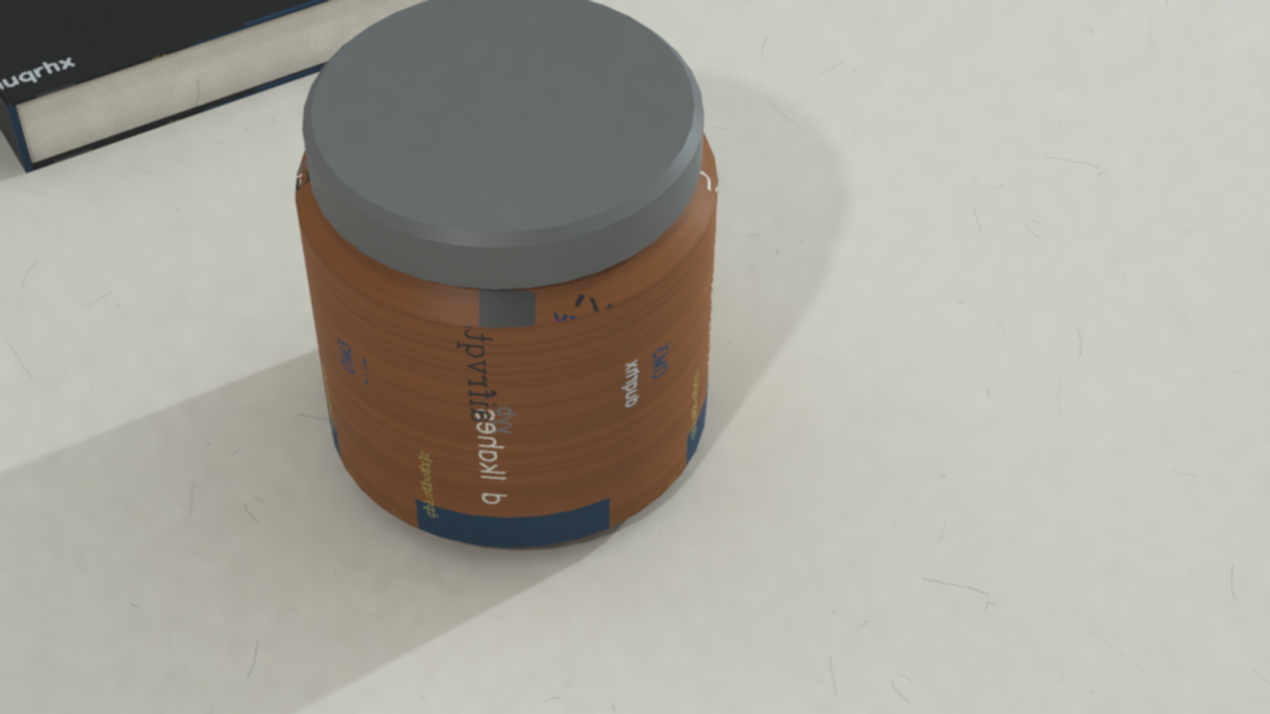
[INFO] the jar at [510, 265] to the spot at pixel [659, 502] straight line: 94 mm
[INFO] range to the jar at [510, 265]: 375 mm
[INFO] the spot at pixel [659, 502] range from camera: 449 mm
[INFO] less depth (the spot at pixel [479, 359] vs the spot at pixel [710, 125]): The spot at pixel [479, 359]
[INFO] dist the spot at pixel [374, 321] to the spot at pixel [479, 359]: 23 mm
